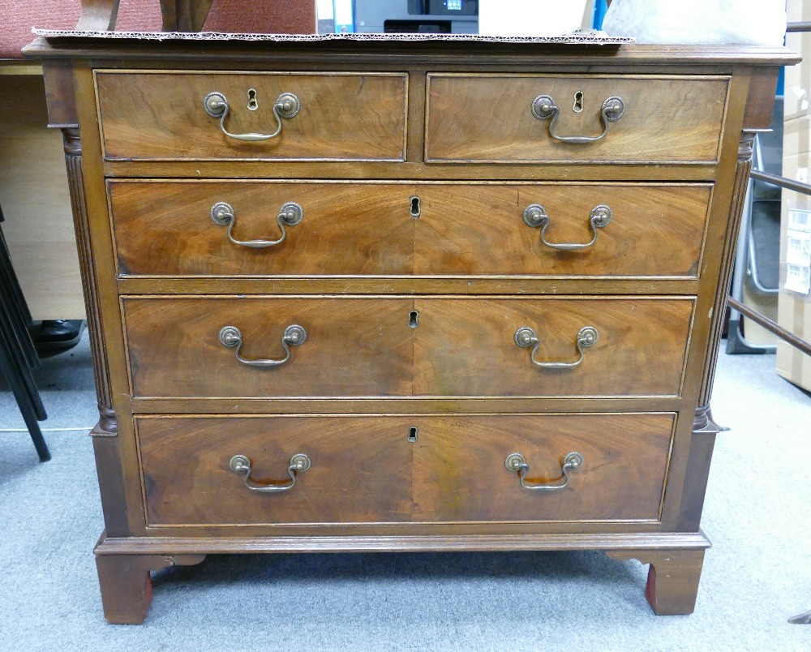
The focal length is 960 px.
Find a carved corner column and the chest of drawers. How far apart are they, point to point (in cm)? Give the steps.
Carved corner column: pixel (96, 349), depth: about 117.3 cm
Chest of drawers: pixel (405, 296), depth: about 116.1 cm
Difference across the image: about 38.3 cm
Depth difference = 117.3 - 116.1 = 1.2 cm
Distance = sqrt(difference across the image^2 + depth difference^2) = sqrt(38.3^2 + 1.2^2) = 38.3 cm
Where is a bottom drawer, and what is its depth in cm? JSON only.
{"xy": [400, 469], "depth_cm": 123.5}
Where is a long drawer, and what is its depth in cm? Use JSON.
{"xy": [408, 229], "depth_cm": 113.6}
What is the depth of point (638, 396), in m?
1.209
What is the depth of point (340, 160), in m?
1.111
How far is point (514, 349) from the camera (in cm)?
118.9
